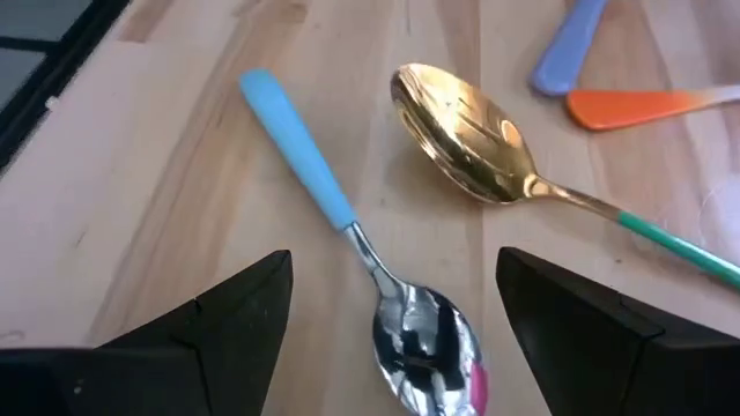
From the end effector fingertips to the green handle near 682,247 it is 0.096 metres.
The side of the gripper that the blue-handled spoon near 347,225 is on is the left.
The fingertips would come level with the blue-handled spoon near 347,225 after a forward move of 0.023 metres.
